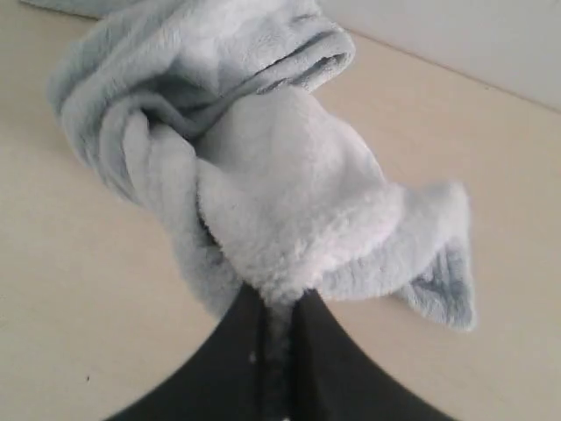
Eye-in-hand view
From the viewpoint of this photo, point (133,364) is 32 cm away.
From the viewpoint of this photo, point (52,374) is 32 cm away.
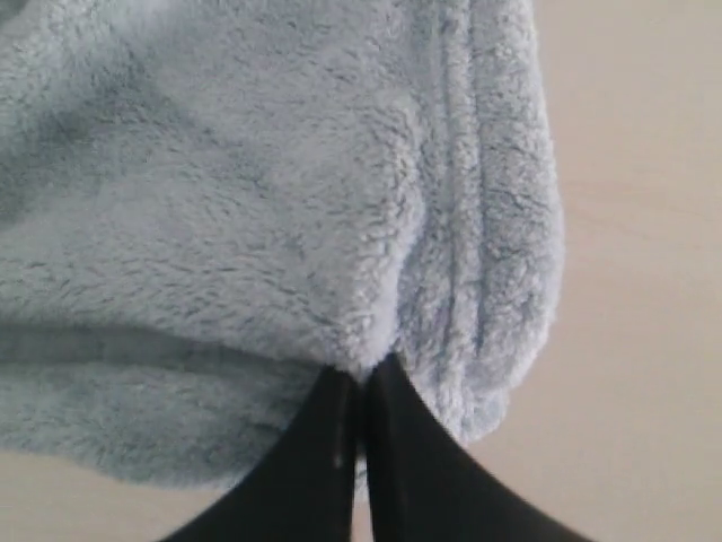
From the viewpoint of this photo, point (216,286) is 12 cm away.
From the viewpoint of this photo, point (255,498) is 7 cm away.
